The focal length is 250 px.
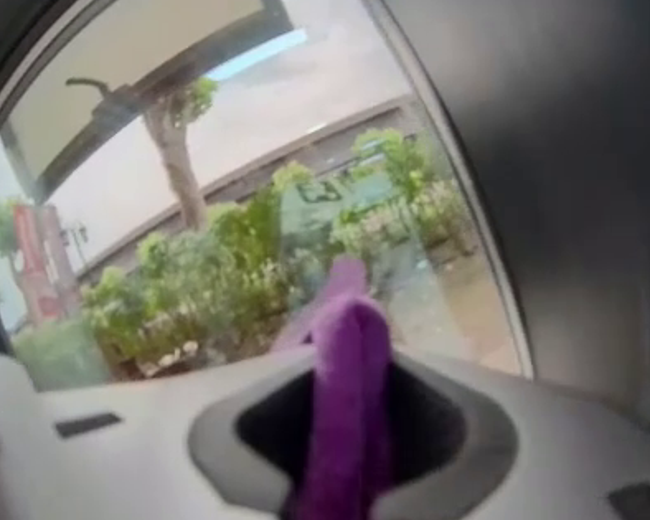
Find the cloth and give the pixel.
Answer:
(343, 425)

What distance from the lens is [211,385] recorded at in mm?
68

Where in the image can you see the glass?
[200, 174]

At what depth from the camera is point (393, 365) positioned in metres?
0.09

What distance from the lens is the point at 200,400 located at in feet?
0.20

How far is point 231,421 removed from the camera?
0.180 feet

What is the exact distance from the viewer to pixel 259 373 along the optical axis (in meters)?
0.08

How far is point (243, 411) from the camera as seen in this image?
59 millimetres
